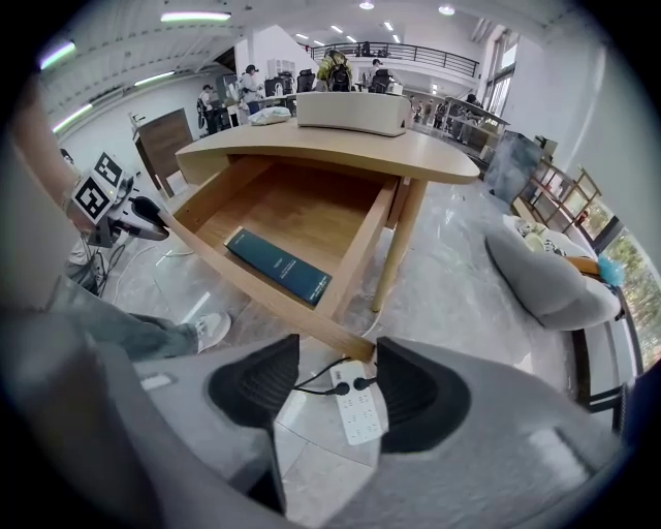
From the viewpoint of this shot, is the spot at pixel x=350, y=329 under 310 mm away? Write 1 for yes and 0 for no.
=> 0
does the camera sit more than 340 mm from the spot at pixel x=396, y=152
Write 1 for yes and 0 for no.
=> 0
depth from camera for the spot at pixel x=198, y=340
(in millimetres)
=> roughly 359 mm
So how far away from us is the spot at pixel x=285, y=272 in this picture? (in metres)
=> roughly 0.193 m
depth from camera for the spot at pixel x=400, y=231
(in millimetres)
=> roughly 298 mm
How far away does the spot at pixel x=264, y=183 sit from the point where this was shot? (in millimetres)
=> roughly 332 mm
